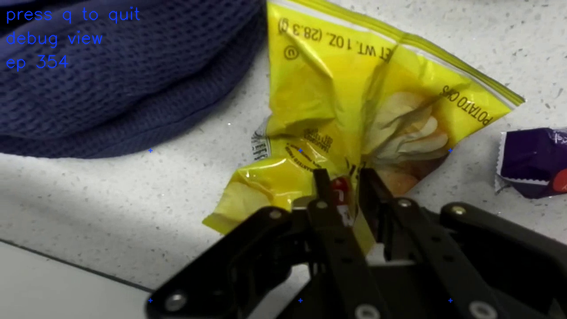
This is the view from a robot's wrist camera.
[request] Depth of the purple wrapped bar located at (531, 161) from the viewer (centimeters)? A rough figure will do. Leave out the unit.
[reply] 17
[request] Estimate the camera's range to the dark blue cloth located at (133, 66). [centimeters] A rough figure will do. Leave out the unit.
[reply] 15
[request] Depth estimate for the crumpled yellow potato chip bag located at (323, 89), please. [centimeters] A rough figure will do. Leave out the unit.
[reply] 14
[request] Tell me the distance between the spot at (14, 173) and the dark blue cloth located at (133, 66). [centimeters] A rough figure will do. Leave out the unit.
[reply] 15
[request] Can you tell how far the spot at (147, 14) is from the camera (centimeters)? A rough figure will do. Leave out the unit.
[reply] 12
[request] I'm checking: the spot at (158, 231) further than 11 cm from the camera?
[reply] yep
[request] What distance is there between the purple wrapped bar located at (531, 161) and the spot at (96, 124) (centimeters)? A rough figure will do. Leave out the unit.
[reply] 24
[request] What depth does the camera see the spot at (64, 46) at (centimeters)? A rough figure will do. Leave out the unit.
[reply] 15
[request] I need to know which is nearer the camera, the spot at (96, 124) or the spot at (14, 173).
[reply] spot at (96, 124)
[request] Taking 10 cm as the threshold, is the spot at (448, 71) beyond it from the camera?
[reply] yep
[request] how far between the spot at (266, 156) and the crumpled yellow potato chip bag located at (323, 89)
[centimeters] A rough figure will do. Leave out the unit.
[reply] 6
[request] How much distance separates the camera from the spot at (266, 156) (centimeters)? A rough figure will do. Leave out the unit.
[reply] 19
